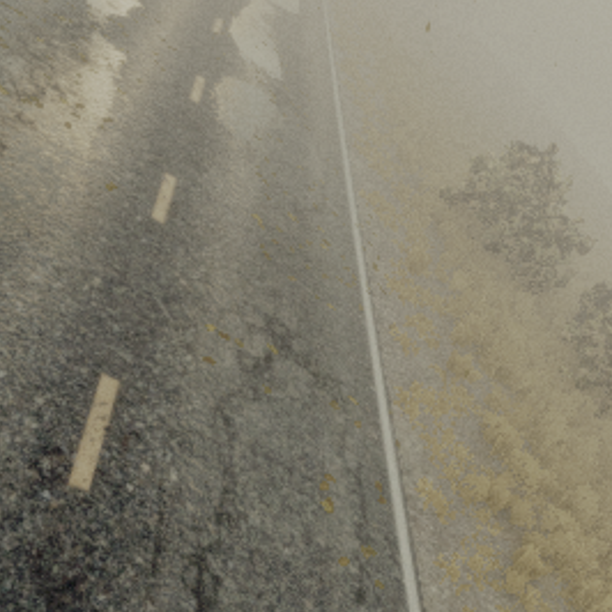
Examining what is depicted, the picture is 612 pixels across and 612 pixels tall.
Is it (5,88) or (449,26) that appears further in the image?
(449,26)

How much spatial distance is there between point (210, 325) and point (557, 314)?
12.2 m

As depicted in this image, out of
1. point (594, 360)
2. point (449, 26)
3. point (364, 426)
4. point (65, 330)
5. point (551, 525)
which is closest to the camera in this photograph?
point (65, 330)

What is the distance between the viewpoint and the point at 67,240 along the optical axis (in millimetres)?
8720

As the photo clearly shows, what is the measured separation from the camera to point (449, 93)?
3319cm

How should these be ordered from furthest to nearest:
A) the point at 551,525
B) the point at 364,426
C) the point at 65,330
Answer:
the point at 551,525 > the point at 364,426 > the point at 65,330

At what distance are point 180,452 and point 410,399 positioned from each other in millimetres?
4921

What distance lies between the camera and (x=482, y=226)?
20.1m

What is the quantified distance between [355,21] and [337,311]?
26.3m

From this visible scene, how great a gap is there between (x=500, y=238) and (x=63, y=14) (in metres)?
11.0

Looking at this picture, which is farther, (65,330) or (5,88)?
(5,88)

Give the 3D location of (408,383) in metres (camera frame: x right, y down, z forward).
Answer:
(1.62, 1.27, 11.46)

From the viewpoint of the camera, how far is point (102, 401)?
22.7 ft

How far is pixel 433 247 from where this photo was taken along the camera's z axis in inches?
681

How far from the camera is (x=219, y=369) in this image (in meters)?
8.41

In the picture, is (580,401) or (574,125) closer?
(580,401)

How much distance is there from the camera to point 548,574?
31.1 feet

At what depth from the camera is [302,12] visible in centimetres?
2780

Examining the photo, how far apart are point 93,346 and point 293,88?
13410mm

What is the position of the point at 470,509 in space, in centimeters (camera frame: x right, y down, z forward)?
(226, 280, 963)

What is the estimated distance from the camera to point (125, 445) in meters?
6.64

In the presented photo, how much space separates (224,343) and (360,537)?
2831 mm

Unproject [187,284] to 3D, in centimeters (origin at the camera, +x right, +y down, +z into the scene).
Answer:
(-145, -19, 944)
